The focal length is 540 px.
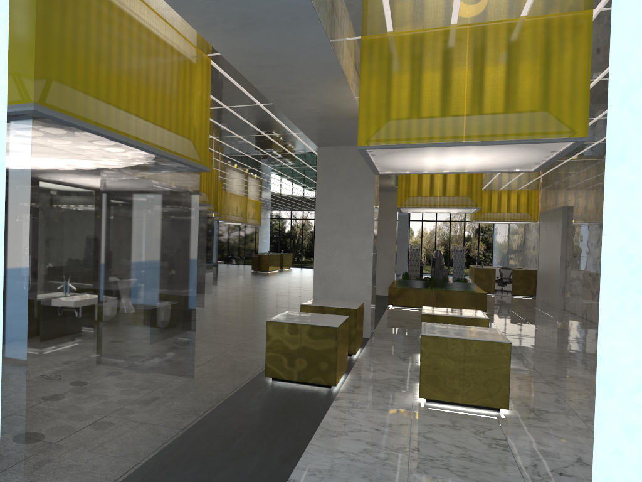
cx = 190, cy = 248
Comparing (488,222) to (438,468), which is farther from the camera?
(488,222)

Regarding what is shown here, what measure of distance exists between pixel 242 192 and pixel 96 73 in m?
30.3

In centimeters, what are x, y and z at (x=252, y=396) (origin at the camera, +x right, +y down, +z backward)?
(102, 246, -896)

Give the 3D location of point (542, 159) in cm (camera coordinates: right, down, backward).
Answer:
(602, -154, -915)

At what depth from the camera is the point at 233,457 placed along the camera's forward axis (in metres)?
6.41

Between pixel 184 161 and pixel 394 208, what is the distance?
21449mm

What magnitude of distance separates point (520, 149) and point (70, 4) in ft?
22.8

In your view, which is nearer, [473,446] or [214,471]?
[214,471]

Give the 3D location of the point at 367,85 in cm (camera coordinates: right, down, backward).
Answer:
(283, -261, -855)

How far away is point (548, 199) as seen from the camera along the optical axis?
27386 millimetres

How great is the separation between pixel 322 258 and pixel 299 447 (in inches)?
364

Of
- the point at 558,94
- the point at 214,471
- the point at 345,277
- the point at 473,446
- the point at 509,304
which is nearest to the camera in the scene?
the point at 214,471

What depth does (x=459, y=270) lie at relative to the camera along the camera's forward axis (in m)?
23.6

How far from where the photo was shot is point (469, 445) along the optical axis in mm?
7037

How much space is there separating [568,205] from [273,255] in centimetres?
2486

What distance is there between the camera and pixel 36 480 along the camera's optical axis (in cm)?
564

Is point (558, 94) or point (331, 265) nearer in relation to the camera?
point (558, 94)

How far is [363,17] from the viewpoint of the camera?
307 inches

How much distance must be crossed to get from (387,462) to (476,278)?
2758cm

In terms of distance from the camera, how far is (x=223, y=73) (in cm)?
1070

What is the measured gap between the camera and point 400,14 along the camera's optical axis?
7670mm

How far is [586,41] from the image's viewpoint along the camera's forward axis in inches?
291

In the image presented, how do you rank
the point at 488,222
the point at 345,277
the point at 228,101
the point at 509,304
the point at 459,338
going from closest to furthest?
the point at 459,338 < the point at 228,101 < the point at 345,277 < the point at 509,304 < the point at 488,222
